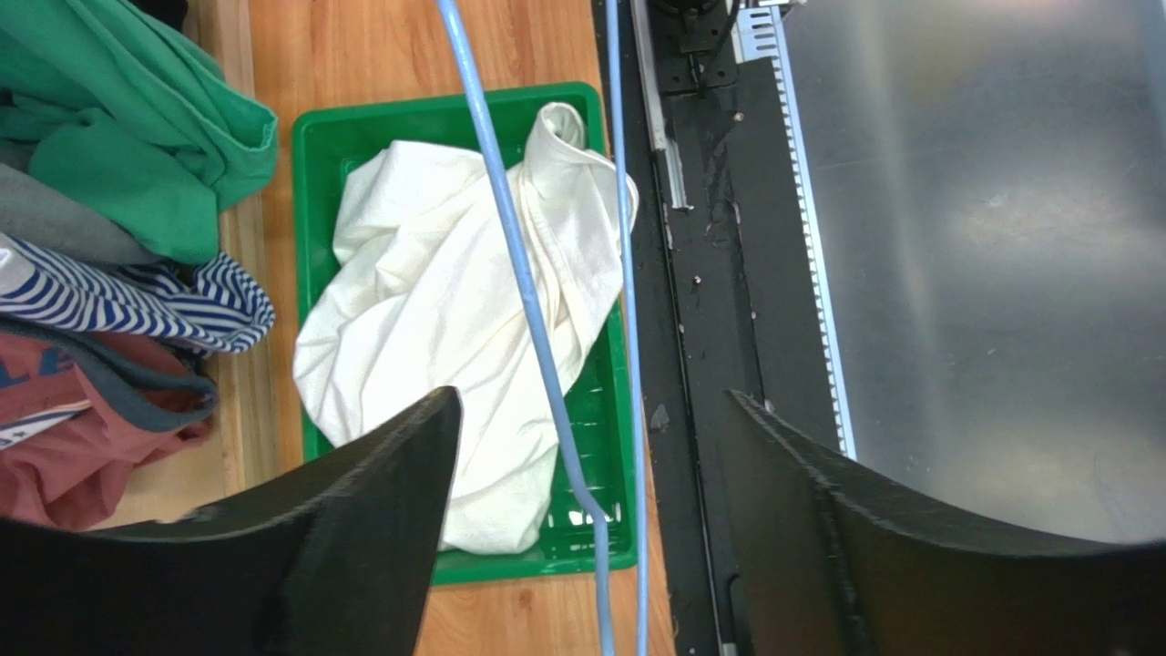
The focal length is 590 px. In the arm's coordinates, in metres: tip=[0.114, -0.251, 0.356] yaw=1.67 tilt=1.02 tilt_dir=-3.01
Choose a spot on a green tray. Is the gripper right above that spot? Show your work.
Green tray: at (329, 151)
Where the gripper would land: (612, 414)
Error right in the image: about -0.240 m
Error up in the image: about 0.219 m
Image right, in the arm's axes = (cos(yaw), sin(yaw)) = (cos(1.67), sin(1.67)) = (-0.099, 0.995)
Image up, in the arm's axes = (-sin(yaw), cos(yaw)) = (-0.995, -0.099)
Move = error right * image right + error up * image up = -0.240 * (-0.099, 0.995) + 0.219 * (-0.995, -0.099) = (-0.194, -0.260) m
New position = tip + move = (0.114, -0.251) + (-0.194, -0.260) = (-0.080, -0.511) m
Length of the move = sqrt((-0.194)^2 + (-0.260)^2) = 0.324 m
Lined up (within 0.02 m)? 0.324 >= 0.02, so no
